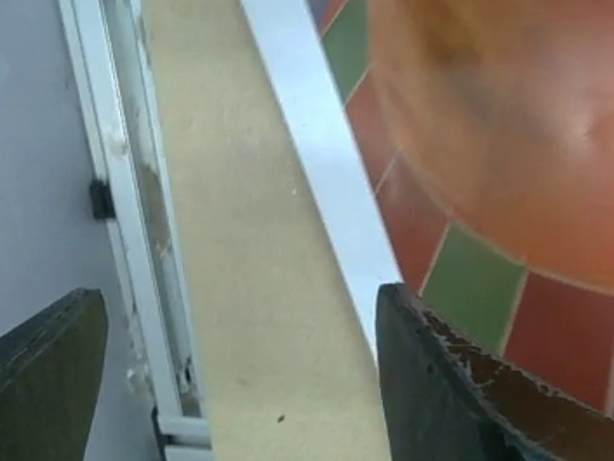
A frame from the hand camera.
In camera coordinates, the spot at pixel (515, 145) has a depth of 209 millimetres.
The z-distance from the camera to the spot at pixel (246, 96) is 215 millimetres.
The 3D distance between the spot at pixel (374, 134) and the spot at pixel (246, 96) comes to 39 millimetres.
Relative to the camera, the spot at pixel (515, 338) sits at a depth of 242 millimetres.
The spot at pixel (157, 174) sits 243 millimetres from the camera.
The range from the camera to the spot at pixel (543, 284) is 231 millimetres.
